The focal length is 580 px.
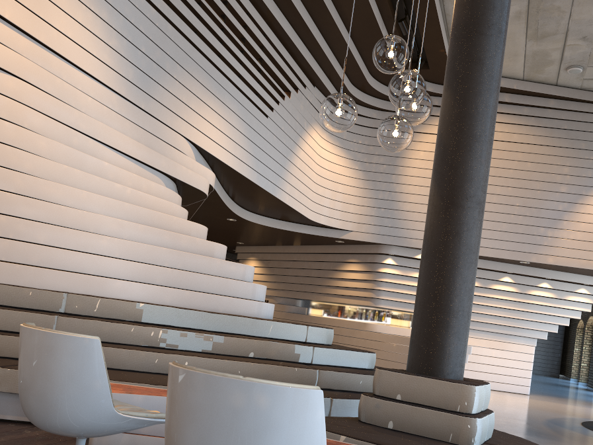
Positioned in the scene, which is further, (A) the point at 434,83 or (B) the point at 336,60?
(A) the point at 434,83

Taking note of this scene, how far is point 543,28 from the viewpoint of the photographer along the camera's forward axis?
32.1 ft

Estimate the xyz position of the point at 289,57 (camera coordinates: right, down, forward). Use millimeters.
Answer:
(-115, -2652, 9836)

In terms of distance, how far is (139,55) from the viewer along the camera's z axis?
242 inches

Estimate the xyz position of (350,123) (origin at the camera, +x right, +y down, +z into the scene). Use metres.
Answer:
(0.23, -0.42, 2.60)

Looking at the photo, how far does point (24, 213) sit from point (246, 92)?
4.37m

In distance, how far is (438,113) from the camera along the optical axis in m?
12.0

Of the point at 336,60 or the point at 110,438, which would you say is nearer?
the point at 110,438

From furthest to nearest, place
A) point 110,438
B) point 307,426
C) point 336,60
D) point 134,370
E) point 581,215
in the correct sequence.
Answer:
point 581,215, point 336,60, point 134,370, point 110,438, point 307,426

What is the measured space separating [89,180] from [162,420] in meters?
3.10

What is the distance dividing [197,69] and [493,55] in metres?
4.13

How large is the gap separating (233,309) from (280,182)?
4.49 m

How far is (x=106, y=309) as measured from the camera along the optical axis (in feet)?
15.5

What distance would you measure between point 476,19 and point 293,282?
417 inches

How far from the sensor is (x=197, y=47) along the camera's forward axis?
7.21m

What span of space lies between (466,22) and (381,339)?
8.90 m

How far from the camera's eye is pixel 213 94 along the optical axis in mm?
7571

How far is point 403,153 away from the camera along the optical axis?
12070mm

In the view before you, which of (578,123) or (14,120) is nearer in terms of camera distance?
(14,120)

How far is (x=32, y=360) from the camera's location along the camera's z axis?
2.53 meters

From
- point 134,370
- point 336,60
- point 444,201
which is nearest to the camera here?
point 444,201

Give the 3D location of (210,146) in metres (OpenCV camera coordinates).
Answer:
(-1.09, -0.95, 7.58)

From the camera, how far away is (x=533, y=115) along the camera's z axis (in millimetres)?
11800
